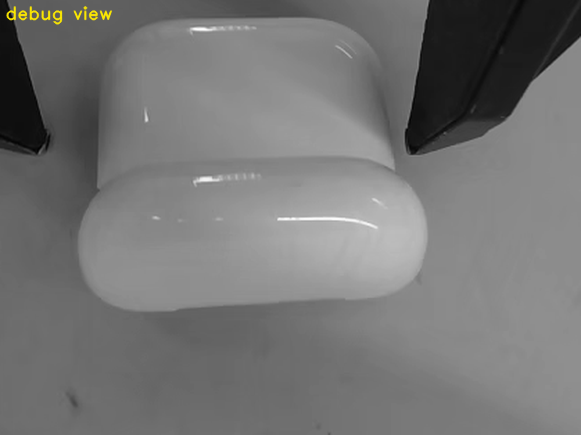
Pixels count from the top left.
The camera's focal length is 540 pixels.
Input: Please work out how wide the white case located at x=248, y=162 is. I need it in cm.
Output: Close to 4.8 cm.
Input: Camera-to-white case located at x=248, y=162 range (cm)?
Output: Maybe 8.2 cm.
